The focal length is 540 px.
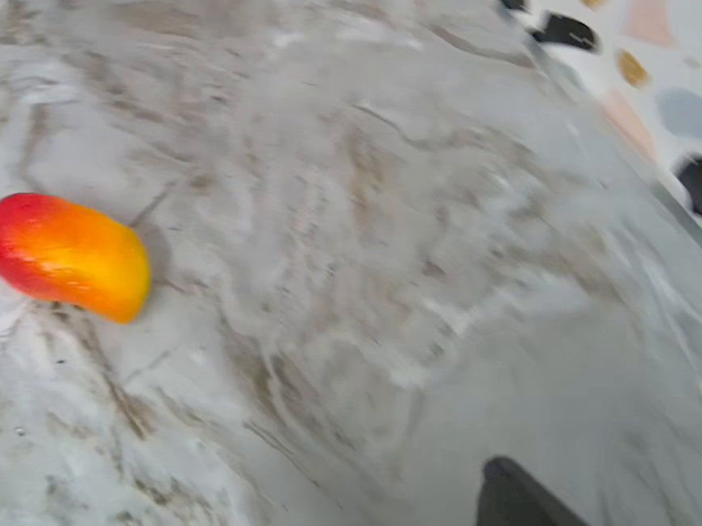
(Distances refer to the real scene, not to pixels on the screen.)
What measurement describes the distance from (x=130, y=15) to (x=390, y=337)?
0.247m

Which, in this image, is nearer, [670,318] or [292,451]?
[292,451]

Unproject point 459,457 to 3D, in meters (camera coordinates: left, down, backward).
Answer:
(-0.047, 0.086, -0.303)

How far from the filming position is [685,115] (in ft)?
1.448

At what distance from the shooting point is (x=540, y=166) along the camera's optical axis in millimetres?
404

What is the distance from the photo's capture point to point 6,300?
23.5cm

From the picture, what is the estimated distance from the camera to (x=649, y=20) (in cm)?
42.8

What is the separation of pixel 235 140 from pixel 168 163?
45mm

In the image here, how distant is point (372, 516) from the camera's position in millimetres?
275

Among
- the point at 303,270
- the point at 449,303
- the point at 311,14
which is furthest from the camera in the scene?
the point at 311,14

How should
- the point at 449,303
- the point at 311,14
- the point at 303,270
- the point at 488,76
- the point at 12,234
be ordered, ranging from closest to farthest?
1. the point at 12,234
2. the point at 303,270
3. the point at 449,303
4. the point at 311,14
5. the point at 488,76

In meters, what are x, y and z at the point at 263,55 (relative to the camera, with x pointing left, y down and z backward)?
(0.058, -0.131, -0.351)

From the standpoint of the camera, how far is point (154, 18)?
0.328 m

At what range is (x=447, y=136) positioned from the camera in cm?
38.3

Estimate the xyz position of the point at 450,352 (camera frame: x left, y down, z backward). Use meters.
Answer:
(-0.048, 0.042, -0.323)

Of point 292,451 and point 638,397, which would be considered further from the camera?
point 638,397

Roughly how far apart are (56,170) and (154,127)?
6.2 centimetres

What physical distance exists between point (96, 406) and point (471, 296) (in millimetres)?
211

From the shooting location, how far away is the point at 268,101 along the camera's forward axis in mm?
338

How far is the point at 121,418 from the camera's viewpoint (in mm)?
241

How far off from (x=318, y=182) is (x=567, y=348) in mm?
162

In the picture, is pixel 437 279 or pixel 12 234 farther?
pixel 437 279

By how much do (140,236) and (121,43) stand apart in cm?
12.9
